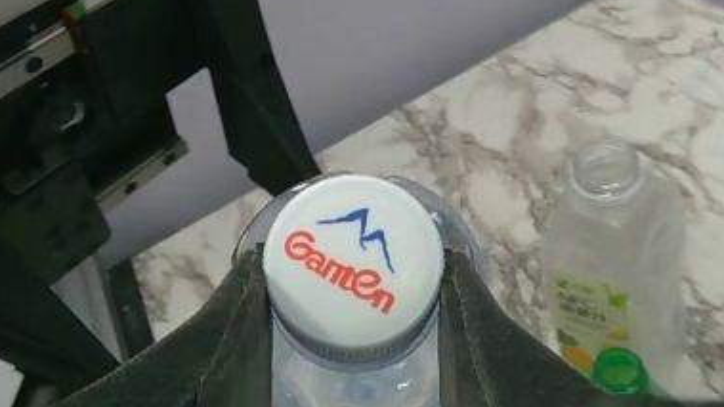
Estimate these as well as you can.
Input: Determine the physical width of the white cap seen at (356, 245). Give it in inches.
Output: ~1.2 in
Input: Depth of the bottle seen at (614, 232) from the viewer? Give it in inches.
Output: ~16.9 in
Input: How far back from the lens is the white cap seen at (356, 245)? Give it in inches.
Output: ~5.0 in
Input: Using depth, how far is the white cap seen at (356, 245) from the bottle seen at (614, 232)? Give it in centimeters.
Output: ~33.0 cm
